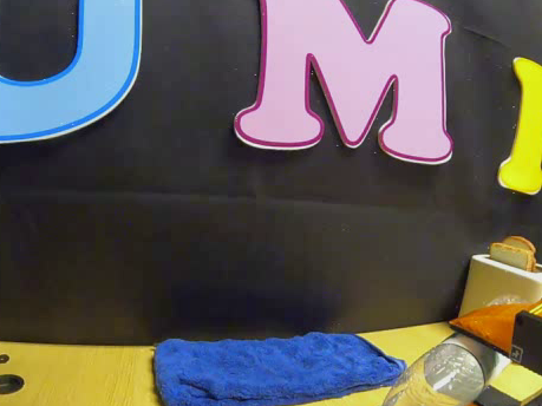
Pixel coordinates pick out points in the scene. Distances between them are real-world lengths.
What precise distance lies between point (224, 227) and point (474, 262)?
0.495 meters

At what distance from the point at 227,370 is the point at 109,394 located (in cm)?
15.7

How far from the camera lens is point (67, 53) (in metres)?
0.349

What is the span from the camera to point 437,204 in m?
0.584

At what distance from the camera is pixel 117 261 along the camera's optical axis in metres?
0.452

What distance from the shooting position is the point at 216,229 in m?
0.477

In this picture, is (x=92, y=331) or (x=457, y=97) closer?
(x=92, y=331)

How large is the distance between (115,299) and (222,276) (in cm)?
15.2

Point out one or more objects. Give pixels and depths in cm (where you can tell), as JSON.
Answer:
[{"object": "folded blue towel", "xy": [269, 373], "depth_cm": 45.2}, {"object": "pale wooden table", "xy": [59, 405], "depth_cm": 33.0}, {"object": "white toaster", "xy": [511, 280]}]

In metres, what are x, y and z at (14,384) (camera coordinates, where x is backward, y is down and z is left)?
(-0.345, 0.254, 0.308)

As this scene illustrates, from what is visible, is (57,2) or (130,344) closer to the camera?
(57,2)

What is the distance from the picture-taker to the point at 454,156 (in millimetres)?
568

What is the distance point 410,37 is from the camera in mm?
495

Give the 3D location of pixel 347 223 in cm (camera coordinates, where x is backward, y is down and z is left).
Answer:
(-53.8, 3.0, -11.0)

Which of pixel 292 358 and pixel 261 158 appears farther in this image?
pixel 292 358

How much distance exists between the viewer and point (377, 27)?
476 mm

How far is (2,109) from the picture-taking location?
33.4 centimetres
